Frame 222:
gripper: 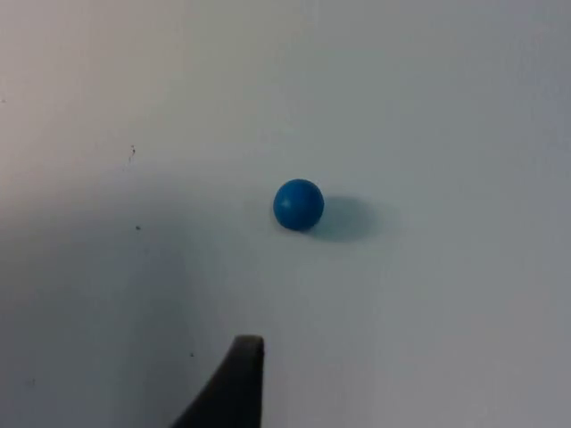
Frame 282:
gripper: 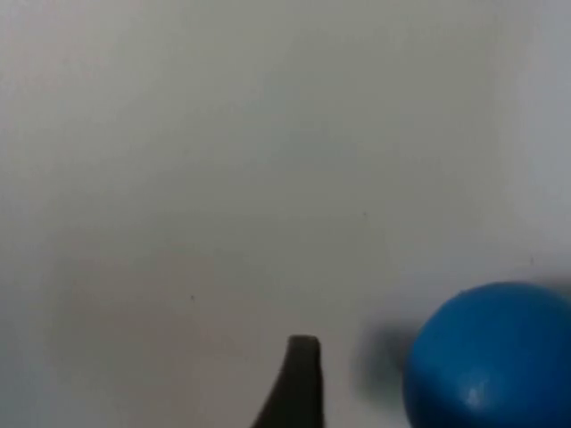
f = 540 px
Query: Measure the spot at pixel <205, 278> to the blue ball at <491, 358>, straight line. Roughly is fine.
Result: 7cm.
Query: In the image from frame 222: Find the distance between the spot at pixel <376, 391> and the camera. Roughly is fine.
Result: 42cm.
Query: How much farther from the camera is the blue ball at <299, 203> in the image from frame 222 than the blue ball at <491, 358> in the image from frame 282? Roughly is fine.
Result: 34cm.
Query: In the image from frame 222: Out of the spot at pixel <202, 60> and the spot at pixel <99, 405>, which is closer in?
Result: The spot at pixel <99, 405>.
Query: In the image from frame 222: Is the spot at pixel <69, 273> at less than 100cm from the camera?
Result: Yes.
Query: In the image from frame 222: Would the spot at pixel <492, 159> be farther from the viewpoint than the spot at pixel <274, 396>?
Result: Yes.
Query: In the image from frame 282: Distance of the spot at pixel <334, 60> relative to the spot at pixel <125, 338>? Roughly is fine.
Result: 9cm.
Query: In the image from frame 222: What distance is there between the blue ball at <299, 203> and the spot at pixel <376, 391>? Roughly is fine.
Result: 16cm.
